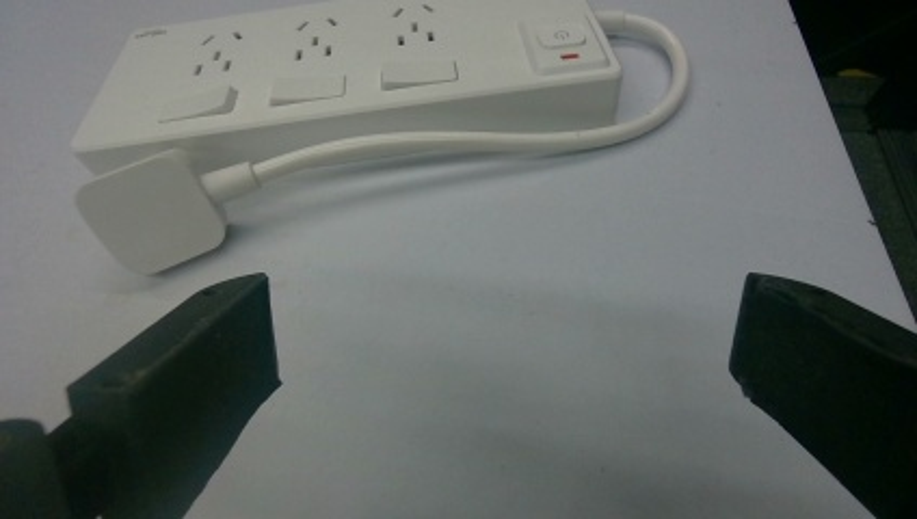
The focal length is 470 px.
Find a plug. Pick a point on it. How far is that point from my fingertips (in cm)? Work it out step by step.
Where the fingertips would meet: pixel (494, 286), depth ≈ 11.2 cm
Plug: pixel (150, 206), depth ≈ 15.3 cm
Ahead = object depth − fingertip depth = 15.3 − 11.2 = 4.1 cm
Right of the fingertips ≈ -11.0 cm
Down from the fingertips ≈ -2.4 cm
Distance = √(ahead² + right² + down²) = √(4.1² + (-11.0)² + (-2.4)²) = 12.0 cm
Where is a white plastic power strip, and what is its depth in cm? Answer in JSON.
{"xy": [249, 98], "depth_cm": 18.4}
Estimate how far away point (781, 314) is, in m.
0.08
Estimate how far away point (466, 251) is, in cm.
16.3
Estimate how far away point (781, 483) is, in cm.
11.5
